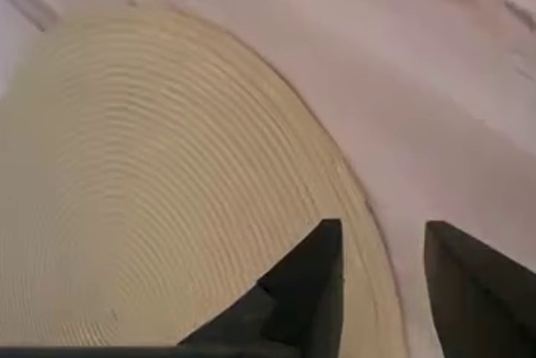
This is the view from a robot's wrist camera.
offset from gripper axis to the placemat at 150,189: left by 12.2 centimetres / down by 5.9 centimetres
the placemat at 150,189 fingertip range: 21.2 centimetres
